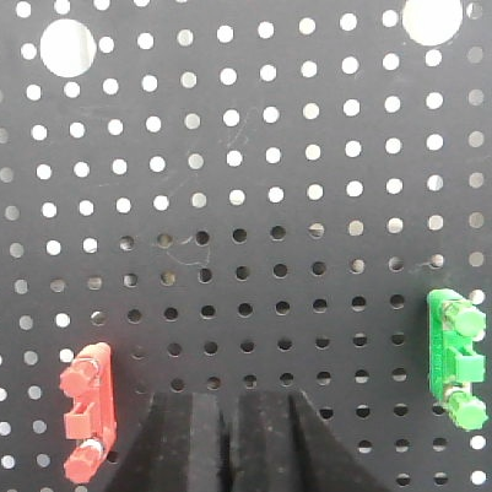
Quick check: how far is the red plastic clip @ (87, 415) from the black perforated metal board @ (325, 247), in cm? 11.8 centimetres
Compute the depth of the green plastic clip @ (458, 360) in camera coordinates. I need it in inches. 9.1 inches
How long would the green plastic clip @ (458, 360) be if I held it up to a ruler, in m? 0.053 metres
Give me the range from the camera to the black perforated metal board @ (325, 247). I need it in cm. 25.7 centimetres
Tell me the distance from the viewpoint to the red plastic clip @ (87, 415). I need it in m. 0.236 metres
